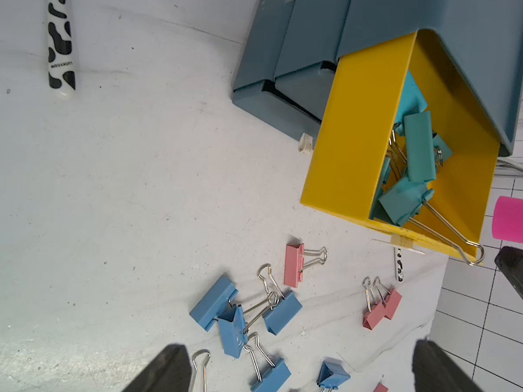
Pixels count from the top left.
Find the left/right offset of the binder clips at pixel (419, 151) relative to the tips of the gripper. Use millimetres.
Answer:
91mm to the right, approximately.
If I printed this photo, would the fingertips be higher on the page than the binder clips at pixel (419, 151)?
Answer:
No.
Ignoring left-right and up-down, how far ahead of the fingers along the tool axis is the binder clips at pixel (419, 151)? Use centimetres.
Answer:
Estimated 13.8cm.
